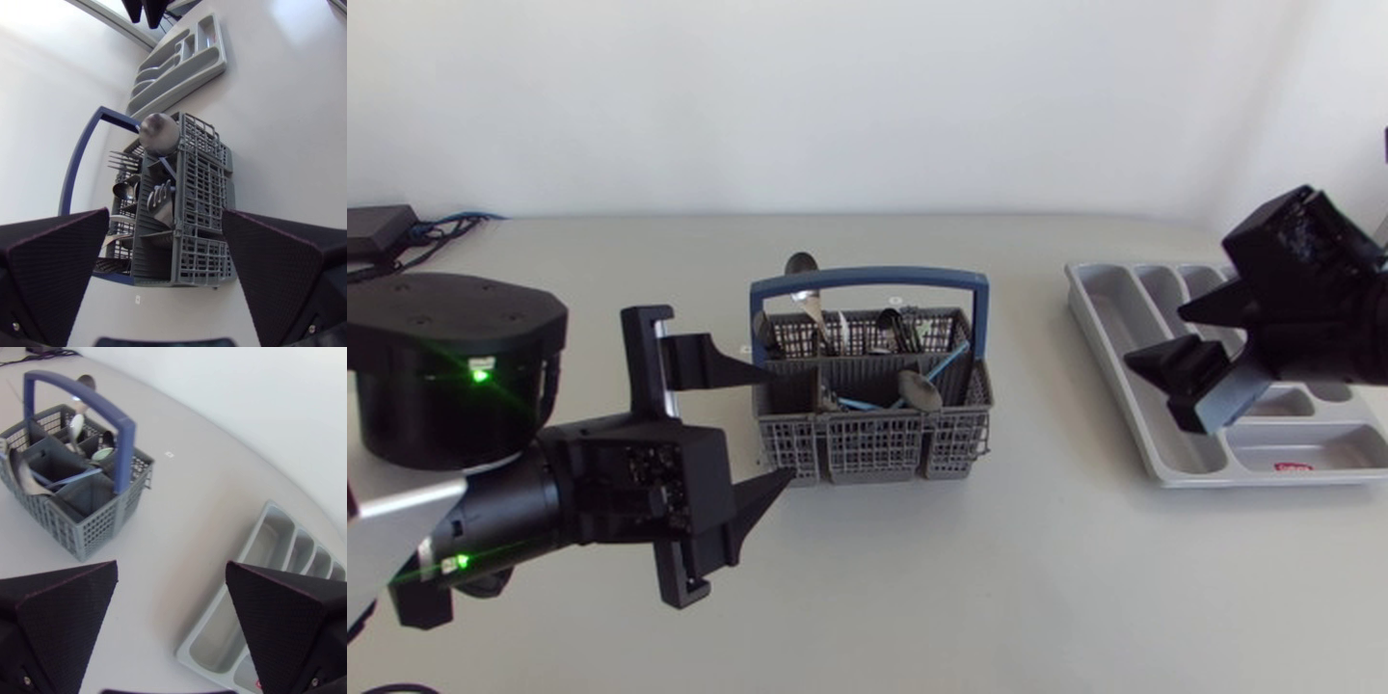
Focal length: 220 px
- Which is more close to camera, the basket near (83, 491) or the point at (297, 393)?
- The basket near (83, 491) is closest.
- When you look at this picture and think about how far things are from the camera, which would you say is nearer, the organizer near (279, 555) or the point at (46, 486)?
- Pretty sure it's the point at (46, 486).
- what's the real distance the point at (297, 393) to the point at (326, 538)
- Close to 16.9 in.
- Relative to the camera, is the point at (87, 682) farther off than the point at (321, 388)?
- No.
